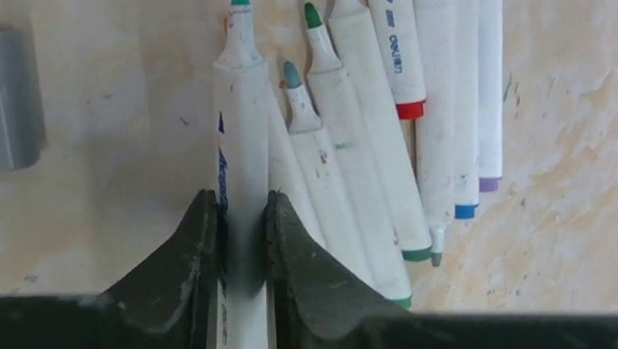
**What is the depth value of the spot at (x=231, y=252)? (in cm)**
Its depth is about 12.8 centimeters.

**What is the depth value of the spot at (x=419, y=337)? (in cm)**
Around 3.5 centimeters.

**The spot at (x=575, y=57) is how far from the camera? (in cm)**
Roughly 24.4 centimeters from the viewpoint.

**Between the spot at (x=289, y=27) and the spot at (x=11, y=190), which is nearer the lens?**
Going with the spot at (x=11, y=190).

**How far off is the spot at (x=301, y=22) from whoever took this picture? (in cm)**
Around 15.7 centimeters.

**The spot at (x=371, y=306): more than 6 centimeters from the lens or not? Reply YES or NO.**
YES

